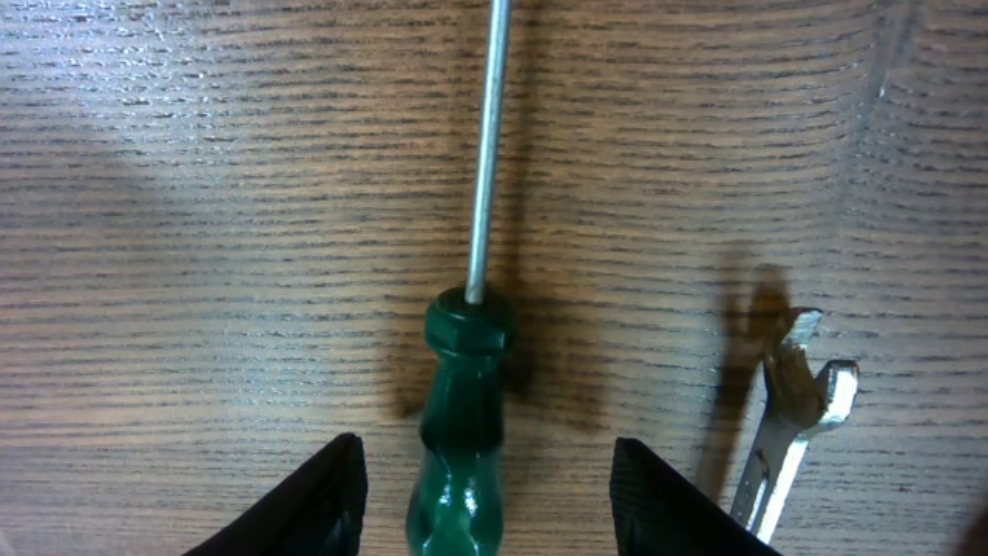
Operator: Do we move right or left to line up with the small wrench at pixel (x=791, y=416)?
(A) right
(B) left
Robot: A
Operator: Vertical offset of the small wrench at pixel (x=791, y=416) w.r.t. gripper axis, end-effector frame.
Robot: 0.014 metres up
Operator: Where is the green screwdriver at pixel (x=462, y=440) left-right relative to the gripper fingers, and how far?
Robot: 0.004 metres to the left
